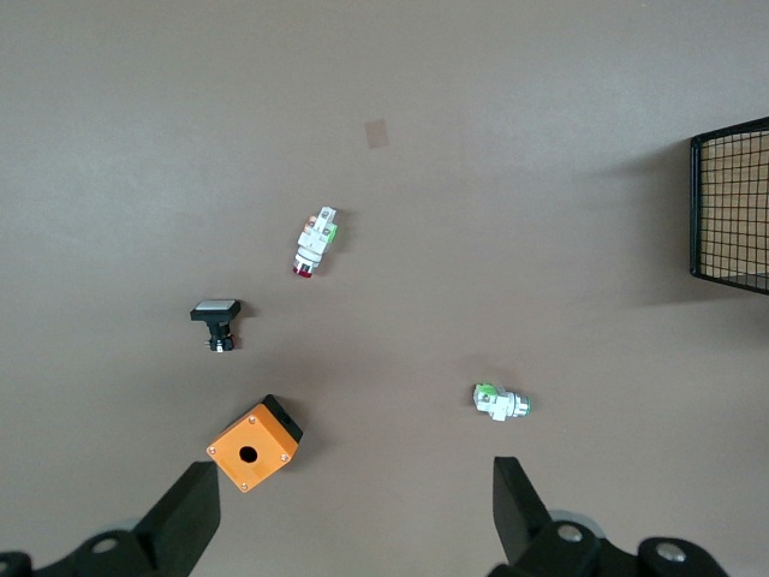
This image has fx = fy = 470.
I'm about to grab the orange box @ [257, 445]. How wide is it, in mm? 97 mm
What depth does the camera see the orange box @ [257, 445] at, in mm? 539 mm
